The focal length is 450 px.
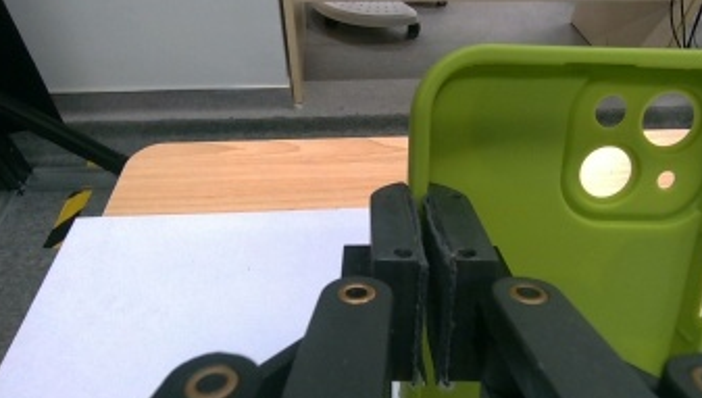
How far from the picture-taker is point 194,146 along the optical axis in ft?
1.20

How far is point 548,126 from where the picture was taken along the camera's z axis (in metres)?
0.12

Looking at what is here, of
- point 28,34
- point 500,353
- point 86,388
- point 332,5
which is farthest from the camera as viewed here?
point 332,5

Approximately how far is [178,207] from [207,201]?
20 mm

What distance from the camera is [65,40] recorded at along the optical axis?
125.7cm

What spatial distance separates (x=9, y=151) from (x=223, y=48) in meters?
0.60

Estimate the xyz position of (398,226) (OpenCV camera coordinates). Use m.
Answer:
(0.010, 0.005, 0.091)

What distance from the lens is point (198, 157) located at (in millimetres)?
357

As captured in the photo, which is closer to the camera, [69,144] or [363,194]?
[363,194]

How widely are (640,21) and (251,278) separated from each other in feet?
5.54

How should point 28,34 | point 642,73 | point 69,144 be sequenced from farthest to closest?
point 28,34
point 69,144
point 642,73

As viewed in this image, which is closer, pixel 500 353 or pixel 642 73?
pixel 500 353

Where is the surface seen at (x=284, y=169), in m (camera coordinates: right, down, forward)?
(-0.050, -0.022, 0.347)

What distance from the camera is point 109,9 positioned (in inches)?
47.17

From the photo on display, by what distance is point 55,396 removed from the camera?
8.36 inches

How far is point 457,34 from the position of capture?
1.80 meters

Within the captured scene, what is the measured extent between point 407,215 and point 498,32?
6.357 feet

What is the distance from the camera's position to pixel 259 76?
1.37 m

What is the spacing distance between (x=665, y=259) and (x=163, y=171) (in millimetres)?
320

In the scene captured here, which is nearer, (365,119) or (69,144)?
(69,144)

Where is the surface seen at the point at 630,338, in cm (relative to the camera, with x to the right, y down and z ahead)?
(9.1, 4.6, 14.3)

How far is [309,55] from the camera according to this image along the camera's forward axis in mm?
1684

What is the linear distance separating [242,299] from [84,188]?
1.17 metres
